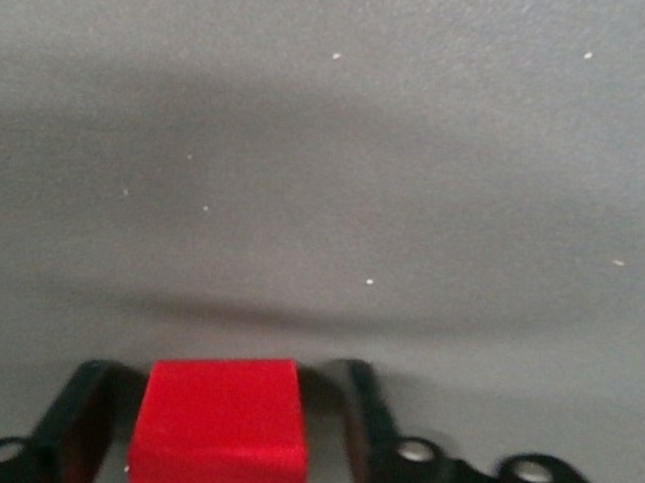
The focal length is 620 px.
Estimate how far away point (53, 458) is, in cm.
12.0
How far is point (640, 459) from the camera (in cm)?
15.6
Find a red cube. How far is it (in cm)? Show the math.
Location: (216, 459)
Edges: (128, 462), (308, 462)
Span in pixels = 308 - 128 = 180 px
Actual span ≈ 3.3 cm
Distance from the camera = focal length × actual span / span in pixels = 620 × 3.3 / 180 = 11.4 cm
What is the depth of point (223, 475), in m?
0.114
